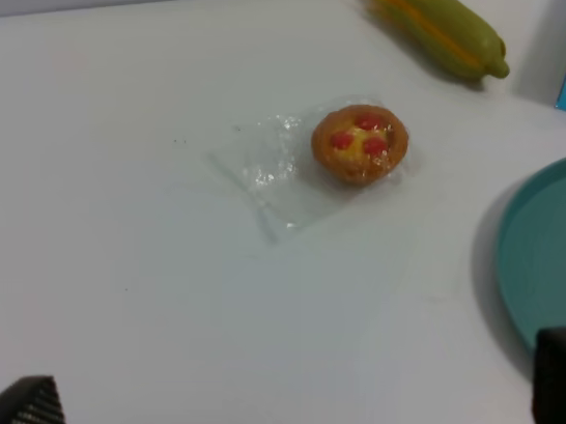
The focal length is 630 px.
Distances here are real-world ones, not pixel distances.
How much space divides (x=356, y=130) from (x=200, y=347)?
20.1 cm

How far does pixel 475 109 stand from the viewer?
544 millimetres

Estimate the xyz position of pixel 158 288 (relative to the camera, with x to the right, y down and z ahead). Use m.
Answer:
(-0.086, 0.053, 0.434)

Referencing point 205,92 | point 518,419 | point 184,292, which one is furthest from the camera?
point 205,92

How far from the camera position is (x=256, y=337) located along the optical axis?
40.7cm

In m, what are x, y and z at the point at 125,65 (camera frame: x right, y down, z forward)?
(-0.150, -0.139, 0.604)

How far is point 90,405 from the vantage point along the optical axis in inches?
15.00

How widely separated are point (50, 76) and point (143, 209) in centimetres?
20.4

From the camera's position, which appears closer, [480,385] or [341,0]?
[480,385]

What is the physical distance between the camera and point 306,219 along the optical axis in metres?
0.471

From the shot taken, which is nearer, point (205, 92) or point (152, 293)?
point (152, 293)

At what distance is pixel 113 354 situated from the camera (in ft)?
1.322

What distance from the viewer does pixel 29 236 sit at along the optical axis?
1.537ft

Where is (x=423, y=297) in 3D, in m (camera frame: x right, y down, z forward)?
(0.094, 0.057, 0.423)

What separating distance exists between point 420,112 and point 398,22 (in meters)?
0.118

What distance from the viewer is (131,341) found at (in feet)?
1.339

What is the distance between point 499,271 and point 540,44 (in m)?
0.293

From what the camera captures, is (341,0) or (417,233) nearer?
(417,233)

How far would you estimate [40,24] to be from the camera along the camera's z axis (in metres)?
0.655

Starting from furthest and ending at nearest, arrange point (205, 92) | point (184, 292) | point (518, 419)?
point (205, 92)
point (184, 292)
point (518, 419)

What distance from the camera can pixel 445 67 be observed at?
58.0 cm

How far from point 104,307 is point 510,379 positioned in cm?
26.3

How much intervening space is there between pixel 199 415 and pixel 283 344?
0.219 feet
